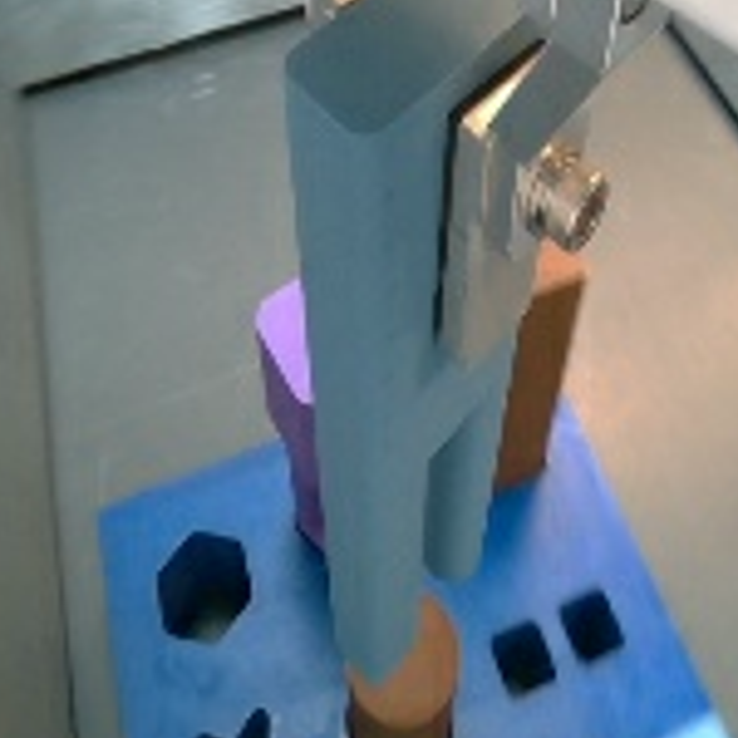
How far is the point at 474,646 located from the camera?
1.061ft

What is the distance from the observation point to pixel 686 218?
0.519 metres

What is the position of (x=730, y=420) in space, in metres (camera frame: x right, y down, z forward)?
(0.208, 0.022, 0.439)

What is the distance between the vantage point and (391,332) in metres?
0.140

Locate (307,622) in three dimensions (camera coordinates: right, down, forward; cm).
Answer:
(-2.7, 8.2, 33.0)

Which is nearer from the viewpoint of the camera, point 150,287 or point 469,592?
point 469,592

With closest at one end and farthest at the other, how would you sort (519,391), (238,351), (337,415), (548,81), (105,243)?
(548,81) < (337,415) < (519,391) < (238,351) < (105,243)

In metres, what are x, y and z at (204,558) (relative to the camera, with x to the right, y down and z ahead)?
(-0.078, 0.067, 0.362)

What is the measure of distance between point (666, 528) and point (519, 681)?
113mm

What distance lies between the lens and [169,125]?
22.55 inches

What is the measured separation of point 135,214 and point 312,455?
0.302 m

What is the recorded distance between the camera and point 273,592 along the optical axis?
338 mm

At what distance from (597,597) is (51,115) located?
0.471 metres

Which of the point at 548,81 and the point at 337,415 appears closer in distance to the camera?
the point at 548,81

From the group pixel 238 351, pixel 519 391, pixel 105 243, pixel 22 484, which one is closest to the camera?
pixel 519 391

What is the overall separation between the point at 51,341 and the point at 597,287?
1.120 ft

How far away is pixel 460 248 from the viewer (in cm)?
13.1

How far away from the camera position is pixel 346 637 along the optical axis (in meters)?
0.212

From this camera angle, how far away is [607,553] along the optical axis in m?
0.343

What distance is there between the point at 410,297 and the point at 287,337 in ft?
0.458

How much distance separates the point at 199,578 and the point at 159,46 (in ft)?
1.187

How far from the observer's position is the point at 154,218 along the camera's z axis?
52.6cm

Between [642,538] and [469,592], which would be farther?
[642,538]
